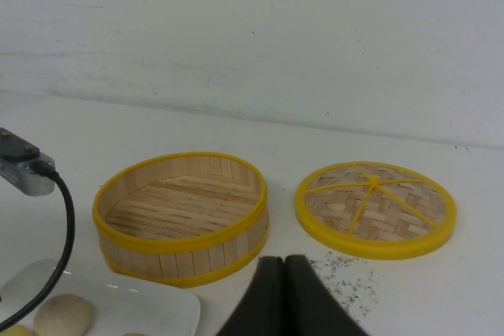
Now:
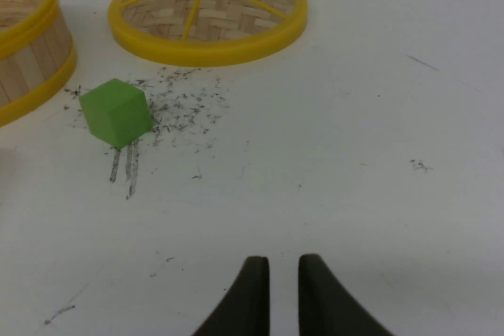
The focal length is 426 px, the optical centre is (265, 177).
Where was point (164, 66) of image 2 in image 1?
[330, 251]
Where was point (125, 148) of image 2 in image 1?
hidden
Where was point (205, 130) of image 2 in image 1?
[357, 321]
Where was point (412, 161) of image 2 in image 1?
out of view
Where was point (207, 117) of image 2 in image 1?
[359, 308]
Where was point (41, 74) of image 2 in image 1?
[247, 247]
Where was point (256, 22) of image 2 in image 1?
[409, 228]
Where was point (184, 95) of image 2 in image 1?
[343, 282]
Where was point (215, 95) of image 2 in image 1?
[368, 288]
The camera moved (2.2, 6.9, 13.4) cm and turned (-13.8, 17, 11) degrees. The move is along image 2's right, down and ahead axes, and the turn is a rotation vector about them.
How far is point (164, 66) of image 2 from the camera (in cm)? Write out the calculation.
Same point in image 1: (330, 251)
Lens distortion: small
Without the rotation = (330, 251) rotated by (13.8, -17, -11) degrees = (206, 146)
Parallax in y = 146 - 66 = 80 px
Pixels from centre = 146 - 177 = -31 px
Depth = (focal length * move down - pixels from centre * move ahead) / parallax = (426 * 6.9 - (-31) * 13.4) / 80 = (2939.4 - (-415.4)) / 80 = 3354.8 / 80 = 41.9 cm
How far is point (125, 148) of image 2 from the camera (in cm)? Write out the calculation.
Same point in image 1: hidden, so can't triangulate
Estimated depth ≈ 33.5 cm
